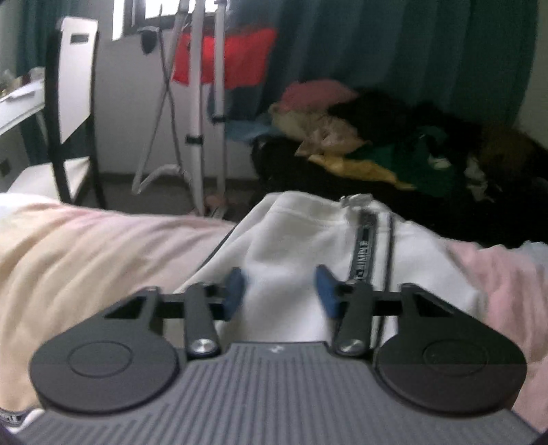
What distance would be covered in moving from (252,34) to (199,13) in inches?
8.49

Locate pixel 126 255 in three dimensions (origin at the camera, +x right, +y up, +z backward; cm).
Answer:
(-12.0, -2.8, -17.4)

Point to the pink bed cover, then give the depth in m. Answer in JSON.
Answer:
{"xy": [85, 250], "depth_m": 0.169}

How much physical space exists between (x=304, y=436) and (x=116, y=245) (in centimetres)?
20.1

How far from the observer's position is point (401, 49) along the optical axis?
0.866 metres

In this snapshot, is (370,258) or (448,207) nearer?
(370,258)

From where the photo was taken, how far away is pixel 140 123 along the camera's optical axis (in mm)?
1178

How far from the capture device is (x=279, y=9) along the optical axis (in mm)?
800

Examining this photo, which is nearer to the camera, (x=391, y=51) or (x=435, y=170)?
(x=435, y=170)

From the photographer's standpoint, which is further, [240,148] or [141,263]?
[240,148]

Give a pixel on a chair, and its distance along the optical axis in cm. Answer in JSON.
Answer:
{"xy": [72, 113], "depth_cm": 46.7}

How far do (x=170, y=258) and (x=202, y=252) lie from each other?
0.087 ft

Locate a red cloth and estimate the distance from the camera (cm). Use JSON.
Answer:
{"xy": [236, 58], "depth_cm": 67.3}

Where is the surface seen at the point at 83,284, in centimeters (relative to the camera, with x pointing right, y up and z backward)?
(-15.0, -5.0, -14.8)

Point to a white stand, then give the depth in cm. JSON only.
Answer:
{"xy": [198, 102], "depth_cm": 59.4}

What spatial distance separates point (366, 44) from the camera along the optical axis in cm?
88.0

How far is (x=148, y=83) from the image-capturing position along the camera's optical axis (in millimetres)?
1051

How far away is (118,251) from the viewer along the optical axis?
175mm

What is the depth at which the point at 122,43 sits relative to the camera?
2.962ft

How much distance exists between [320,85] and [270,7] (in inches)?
16.72

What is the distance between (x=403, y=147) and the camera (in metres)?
0.748

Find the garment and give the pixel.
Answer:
(308, 239)
